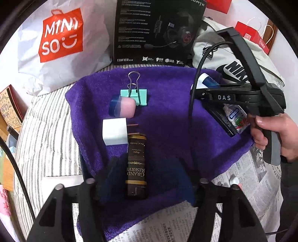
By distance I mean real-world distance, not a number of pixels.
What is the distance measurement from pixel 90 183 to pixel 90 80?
162mm

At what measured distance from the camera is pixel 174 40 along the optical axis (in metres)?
0.219

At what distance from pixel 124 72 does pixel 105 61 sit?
0.317 feet

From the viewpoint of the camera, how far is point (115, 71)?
177mm

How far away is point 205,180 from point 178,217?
7.8 centimetres

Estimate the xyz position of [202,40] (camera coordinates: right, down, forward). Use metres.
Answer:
(0.163, -0.259, 0.228)

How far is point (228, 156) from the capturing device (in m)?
0.152

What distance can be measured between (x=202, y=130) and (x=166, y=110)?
6.9 cm

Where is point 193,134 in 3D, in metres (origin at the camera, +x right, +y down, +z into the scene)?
(0.071, 0.008, 0.167)

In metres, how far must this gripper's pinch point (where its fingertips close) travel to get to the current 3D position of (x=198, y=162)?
0.074

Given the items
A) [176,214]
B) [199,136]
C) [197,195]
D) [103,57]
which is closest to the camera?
[197,195]

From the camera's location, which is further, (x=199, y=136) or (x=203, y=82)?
(x=203, y=82)

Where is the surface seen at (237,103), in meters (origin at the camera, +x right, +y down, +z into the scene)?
(0.111, -0.032, 0.106)

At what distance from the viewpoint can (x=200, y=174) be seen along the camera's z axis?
134 millimetres

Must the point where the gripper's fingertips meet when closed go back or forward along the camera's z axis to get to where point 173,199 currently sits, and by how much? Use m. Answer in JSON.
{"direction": "back", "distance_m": 0.040}

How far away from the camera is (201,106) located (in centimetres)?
20.5

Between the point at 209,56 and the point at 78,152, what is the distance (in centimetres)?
37.8

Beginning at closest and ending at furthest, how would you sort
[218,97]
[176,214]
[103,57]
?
[176,214]
[218,97]
[103,57]

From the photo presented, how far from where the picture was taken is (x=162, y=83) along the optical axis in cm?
22.0

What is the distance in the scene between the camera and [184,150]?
151 millimetres

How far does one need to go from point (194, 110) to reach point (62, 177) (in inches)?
9.24

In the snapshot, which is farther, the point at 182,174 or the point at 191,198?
the point at 182,174

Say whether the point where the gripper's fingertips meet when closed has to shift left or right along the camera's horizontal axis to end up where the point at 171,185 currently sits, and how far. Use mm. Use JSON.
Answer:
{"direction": "right", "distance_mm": 30}

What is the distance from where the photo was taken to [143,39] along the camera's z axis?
20.9 cm

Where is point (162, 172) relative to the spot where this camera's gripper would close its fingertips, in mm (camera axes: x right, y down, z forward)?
(19, 17, 0)

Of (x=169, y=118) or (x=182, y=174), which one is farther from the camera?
(x=169, y=118)

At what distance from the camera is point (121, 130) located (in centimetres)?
12.6
